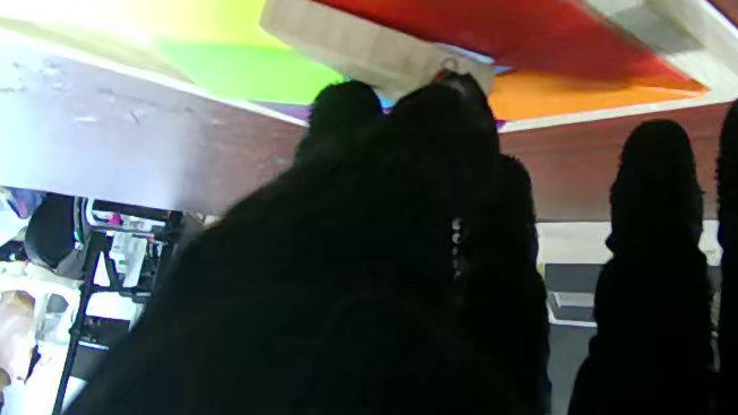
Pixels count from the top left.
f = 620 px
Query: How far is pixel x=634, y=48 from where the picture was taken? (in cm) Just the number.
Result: 12.2
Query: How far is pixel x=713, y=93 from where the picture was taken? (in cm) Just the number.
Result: 13.6
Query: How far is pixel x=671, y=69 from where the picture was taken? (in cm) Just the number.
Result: 12.8
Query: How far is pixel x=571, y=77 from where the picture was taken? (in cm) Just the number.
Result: 14.1
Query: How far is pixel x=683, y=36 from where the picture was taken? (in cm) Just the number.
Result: 11.5
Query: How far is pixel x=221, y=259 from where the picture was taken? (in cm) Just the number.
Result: 7.4
